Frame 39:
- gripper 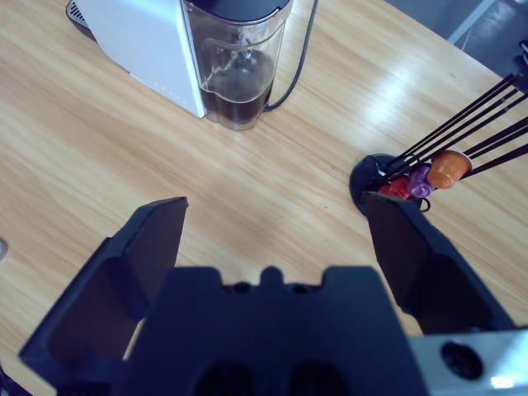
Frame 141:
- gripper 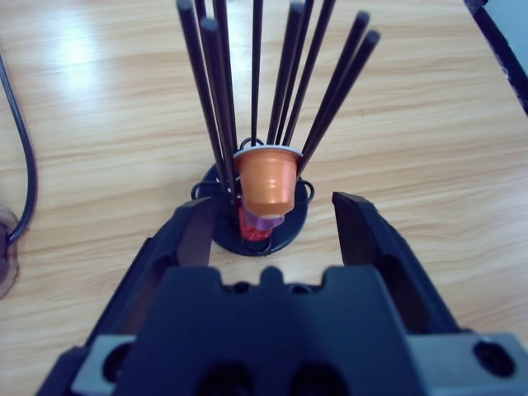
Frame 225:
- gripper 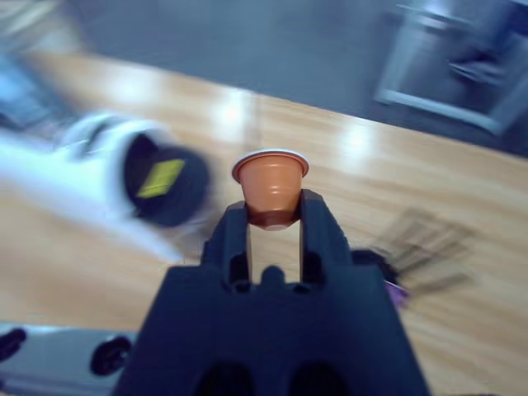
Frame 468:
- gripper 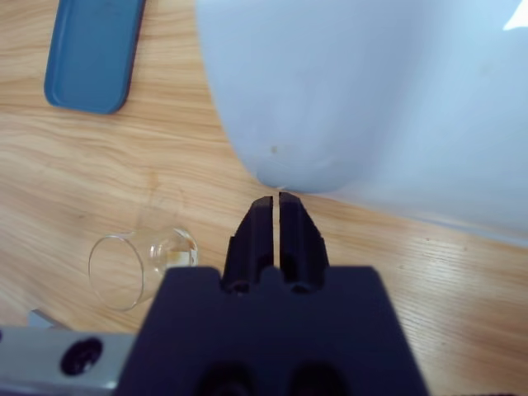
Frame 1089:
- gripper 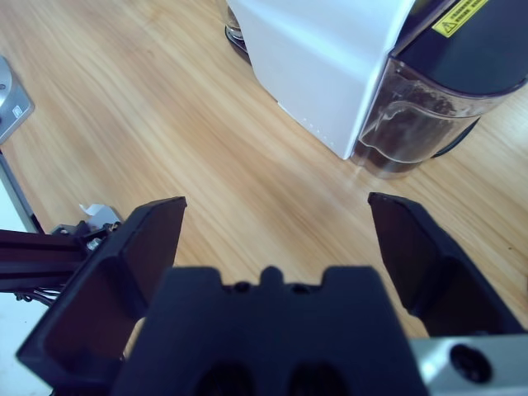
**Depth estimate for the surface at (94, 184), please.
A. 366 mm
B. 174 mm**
A.

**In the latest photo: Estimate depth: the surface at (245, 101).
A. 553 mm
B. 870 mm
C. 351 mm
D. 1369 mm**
C.

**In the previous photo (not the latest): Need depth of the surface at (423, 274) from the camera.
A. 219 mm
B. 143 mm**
A.

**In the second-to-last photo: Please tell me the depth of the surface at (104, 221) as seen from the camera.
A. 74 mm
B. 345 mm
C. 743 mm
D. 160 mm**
B.

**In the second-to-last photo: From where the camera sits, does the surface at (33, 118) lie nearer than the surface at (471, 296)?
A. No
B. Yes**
A.

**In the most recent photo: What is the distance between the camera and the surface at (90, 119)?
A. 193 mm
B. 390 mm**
B.

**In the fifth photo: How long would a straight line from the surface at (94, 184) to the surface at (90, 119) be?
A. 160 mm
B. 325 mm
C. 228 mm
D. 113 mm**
D.

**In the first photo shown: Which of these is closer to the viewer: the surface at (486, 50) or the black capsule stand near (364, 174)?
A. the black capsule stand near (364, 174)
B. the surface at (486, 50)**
A.

